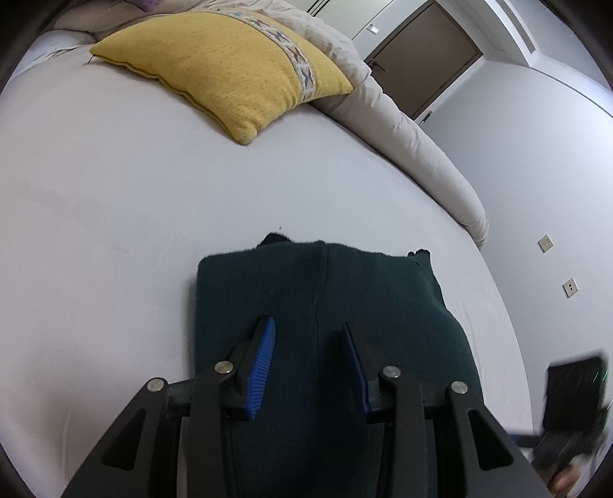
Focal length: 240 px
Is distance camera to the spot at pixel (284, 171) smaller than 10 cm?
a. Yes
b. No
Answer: b
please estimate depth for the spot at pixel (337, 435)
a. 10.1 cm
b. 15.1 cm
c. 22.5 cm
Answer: a
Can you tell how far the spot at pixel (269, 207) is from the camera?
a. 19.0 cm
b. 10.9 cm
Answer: a
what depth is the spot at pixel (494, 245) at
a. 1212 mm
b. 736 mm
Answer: a
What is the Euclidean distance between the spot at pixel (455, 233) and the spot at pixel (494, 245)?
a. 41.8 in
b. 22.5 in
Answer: a
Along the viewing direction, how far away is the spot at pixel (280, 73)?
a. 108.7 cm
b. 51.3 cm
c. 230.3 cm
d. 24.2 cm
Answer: d
